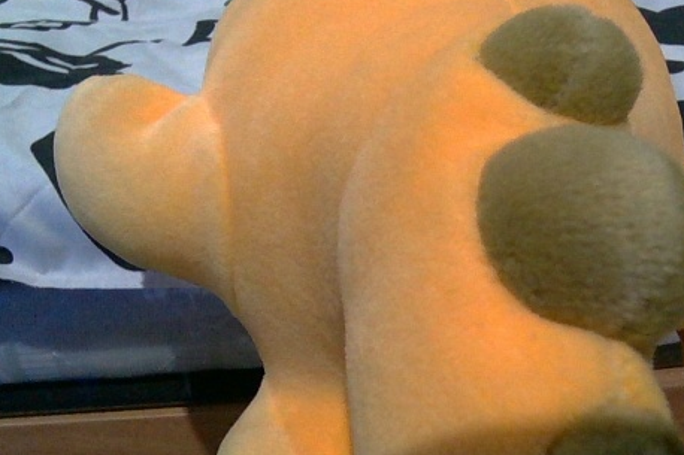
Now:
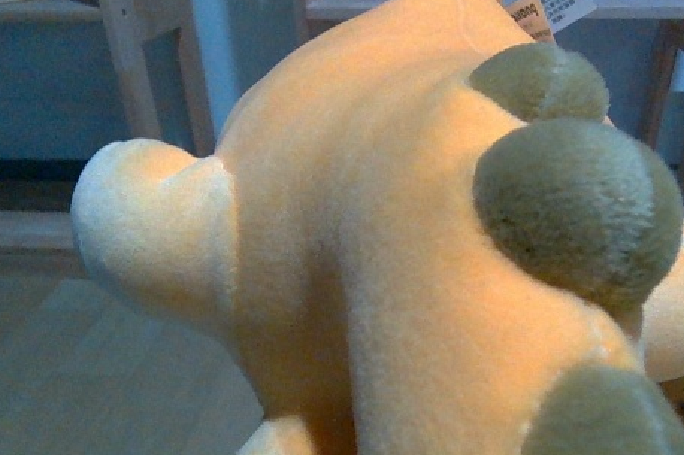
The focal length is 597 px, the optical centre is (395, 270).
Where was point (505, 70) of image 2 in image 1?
moved
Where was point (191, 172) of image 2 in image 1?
moved
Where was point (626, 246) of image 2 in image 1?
moved
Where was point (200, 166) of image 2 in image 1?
moved
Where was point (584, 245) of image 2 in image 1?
moved
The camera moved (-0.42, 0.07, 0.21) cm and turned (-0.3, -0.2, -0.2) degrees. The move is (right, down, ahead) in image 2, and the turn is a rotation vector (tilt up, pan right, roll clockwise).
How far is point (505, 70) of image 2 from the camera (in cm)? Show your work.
In image 1: it moved, so can't triangulate
Depth ≈ 7.3 cm
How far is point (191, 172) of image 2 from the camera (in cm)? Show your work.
In image 1: it moved, so can't triangulate
Depth ≈ 12.8 cm
